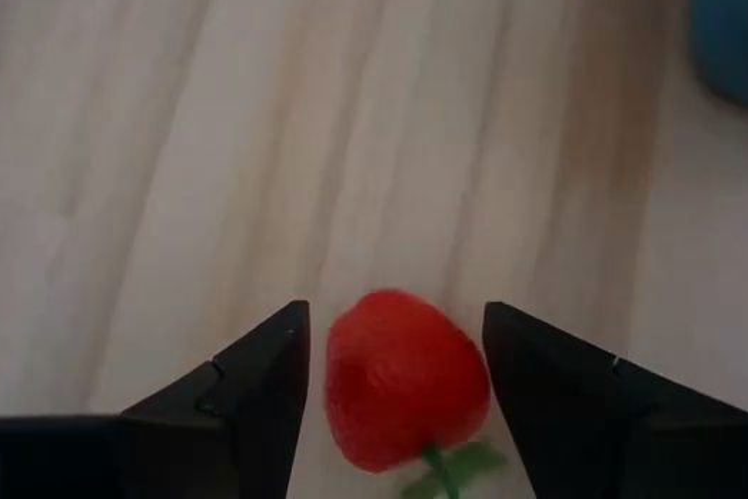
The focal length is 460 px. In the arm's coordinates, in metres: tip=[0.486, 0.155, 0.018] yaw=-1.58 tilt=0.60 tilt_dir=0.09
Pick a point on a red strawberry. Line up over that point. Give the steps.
Red strawberry: at (408, 382)
Going straight down, the gripper lands at: (399, 327)
Gap right in the picture ≈ 0.001 m
Gap up in the picture ≈ -0.012 m
Picture right, in the arm's axes = (cos(yaw), sin(yaw)) = (cos(-1.58), sin(-1.58)) = (-0.009, -1.000)
Picture up, in the arm's axes = (-sin(yaw), cos(yaw)) = (1.000, -0.009)
Move = gap right · picture right + gap up · picture up = 0.001 · (-0.009, -1.000) + (-0.012) · (1.000, -0.009) = (-0.012, -0.001) m
Goal = tip + move = (0.486, 0.155) + (-0.012, -0.001) = (0.474, 0.154) m
Length of the move = √((-0.012)² + (-0.001)²) = 0.012 m
Already lined up (within 0.02 m)? 0.012 < 0.02, so yes
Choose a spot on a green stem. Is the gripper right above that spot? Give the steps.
Green stem: at (431, 453)
Going straight down, the gripper lands at: (399, 327)
Gap right in the picture ≈ 0.006 m
Gap up in the picture ≈ -0.029 m
Picture right, in the arm's axes = (cos(yaw), sin(yaw)) = (cos(-1.58), sin(-1.58)) = (-0.009, -1.000)
Picture up, in the arm's axes = (-sin(yaw), cos(yaw)) = (1.000, -0.009)
Move = gap right · picture right + gap up · picture up = 0.006 · (-0.009, -1.000) + (-0.029) · (1.000, -0.009) = (-0.029, -0.006) m
Goal = tip + move = (0.486, 0.155) + (-0.029, -0.006) = (0.457, 0.149) m
Length of the move = √((-0.029)² + (-0.006)²) = 0.030 m
Lined up (within 0.02 m)? 0.030 ≥ 0.02, so no
